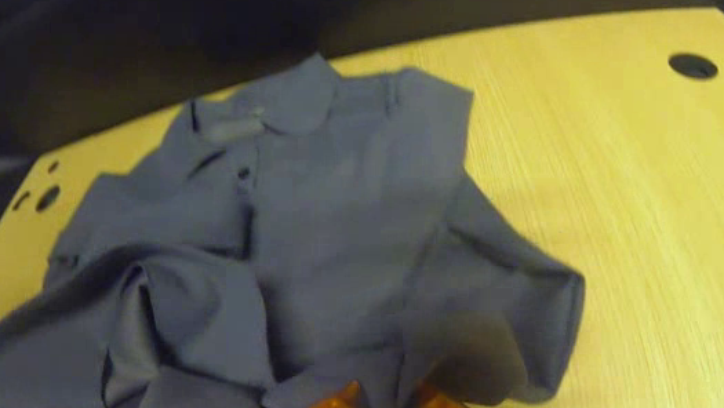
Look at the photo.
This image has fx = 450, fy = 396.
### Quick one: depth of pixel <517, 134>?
37.8 centimetres.

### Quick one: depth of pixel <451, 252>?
29.9 centimetres.

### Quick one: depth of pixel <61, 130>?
59.7 centimetres.

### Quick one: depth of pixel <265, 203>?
39.2 centimetres.

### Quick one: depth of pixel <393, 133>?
39.6 centimetres.

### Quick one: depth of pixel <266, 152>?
45.6 centimetres.

